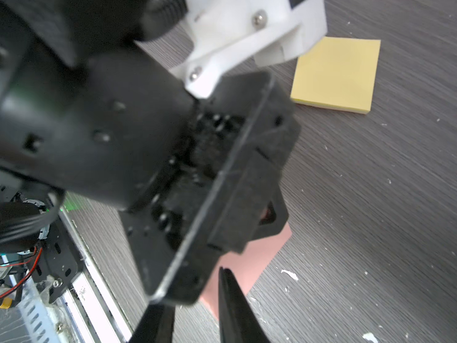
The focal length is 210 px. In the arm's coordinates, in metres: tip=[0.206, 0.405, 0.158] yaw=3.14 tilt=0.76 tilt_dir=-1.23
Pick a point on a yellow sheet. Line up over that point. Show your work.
Yellow sheet: pixel (336, 70)
Going straight down, the gripper lands at: (241, 242)
Offset right in the picture ≈ 0.108 m
Offset up in the picture ≈ 0.166 m
Picture right, in the arm's axes = (cos(yaw), sin(yaw)) = (cos(3.14), sin(3.14)) = (-1.000, 0.002)
Picture up, in the arm's axes = (-sin(yaw), cos(yaw)) = (-0.002, -1.000)
Move = offset right × picture right + offset up × picture up = 0.108 × (-1.000, 0.002) + 0.166 × (-0.002, -1.000) = (-0.108, -0.166) m
Goal = tip + move = (0.206, 0.405) + (-0.108, -0.166) = (0.098, 0.239) m
Distance to move = √((-0.108)² + (-0.166)²) = 0.198 m
Lined up before moving (within 0.02 m)? 0.198 ≥ 0.02, so no
